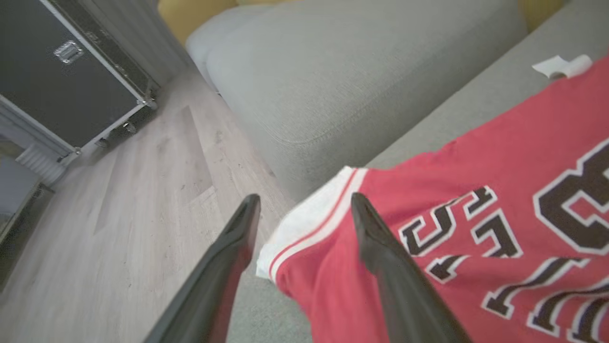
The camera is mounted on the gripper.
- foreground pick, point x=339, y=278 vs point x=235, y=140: point x=339, y=278
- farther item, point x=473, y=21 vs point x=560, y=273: point x=473, y=21
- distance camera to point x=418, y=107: 38 centimeters
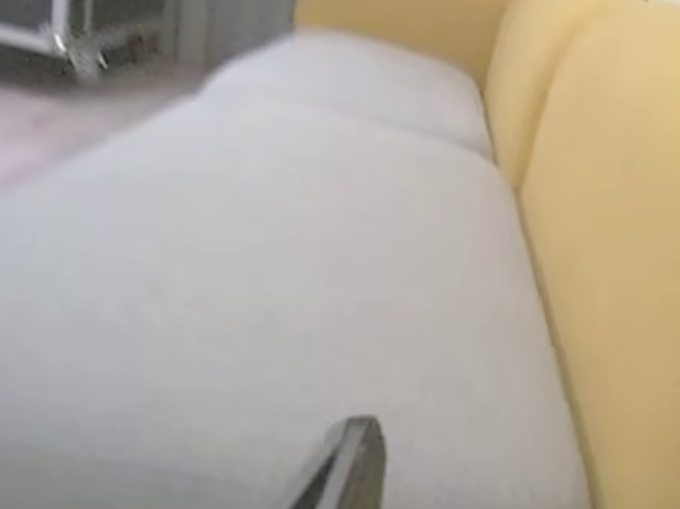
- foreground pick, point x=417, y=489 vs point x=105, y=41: point x=417, y=489
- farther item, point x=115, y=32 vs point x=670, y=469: point x=115, y=32
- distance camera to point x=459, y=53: 262 centimeters
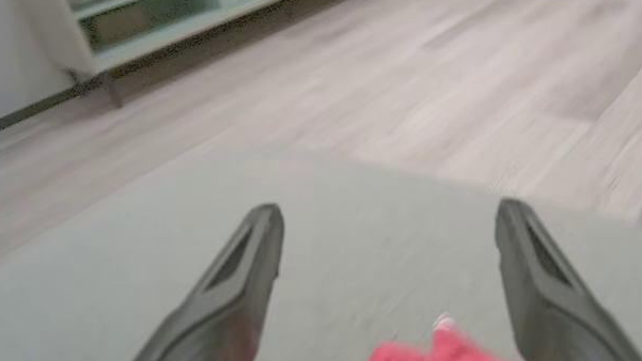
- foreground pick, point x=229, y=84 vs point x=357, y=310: point x=357, y=310
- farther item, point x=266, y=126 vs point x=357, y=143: point x=266, y=126
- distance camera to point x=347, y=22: 218 centimeters
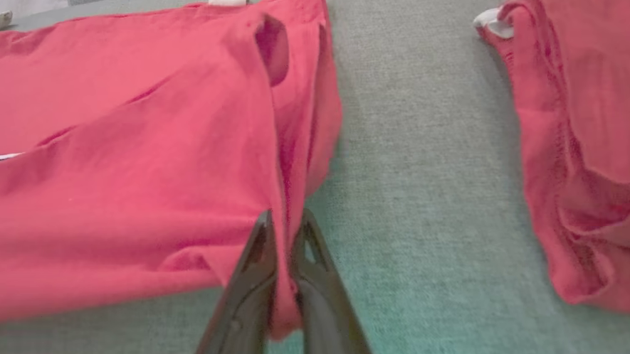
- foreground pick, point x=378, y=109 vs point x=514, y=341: point x=514, y=341
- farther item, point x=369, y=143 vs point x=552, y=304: point x=369, y=143
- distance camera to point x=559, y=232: 13 centimeters
